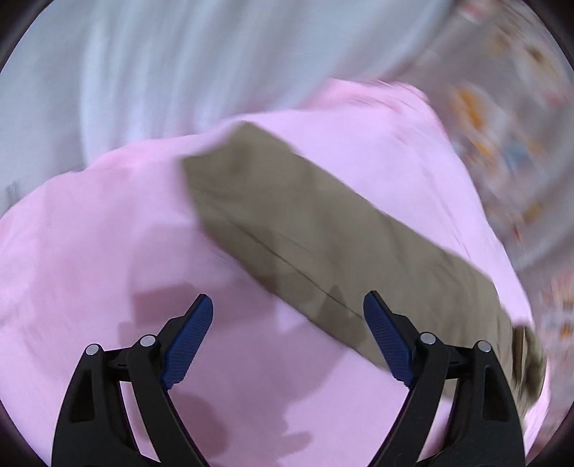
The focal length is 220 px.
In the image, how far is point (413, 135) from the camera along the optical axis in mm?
236

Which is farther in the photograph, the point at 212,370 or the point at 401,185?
the point at 401,185

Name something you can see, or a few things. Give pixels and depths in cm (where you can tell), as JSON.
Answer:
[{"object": "pink sheet", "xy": [108, 252], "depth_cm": 11.1}, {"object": "pale curtain", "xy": [144, 72]}]

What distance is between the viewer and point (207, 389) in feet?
0.309

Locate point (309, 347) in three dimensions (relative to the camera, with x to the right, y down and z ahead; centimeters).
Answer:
(1.3, 6.4, 11.4)

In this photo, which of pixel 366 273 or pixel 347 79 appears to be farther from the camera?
pixel 347 79

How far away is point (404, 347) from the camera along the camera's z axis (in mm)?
63

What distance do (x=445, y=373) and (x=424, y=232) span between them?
194 mm

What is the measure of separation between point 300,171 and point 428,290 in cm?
15.9

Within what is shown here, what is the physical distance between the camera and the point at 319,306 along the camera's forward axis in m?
0.132

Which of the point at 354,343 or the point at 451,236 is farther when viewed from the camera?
the point at 451,236

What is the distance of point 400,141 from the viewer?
0.226m

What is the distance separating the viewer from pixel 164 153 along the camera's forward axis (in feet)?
0.503

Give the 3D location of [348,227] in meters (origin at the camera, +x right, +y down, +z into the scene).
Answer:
(0.046, -0.004, 0.160)

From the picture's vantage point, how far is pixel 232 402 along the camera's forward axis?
0.093 metres

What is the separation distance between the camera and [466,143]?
13.49 inches

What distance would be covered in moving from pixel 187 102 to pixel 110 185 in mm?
102

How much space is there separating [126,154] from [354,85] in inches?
10.97
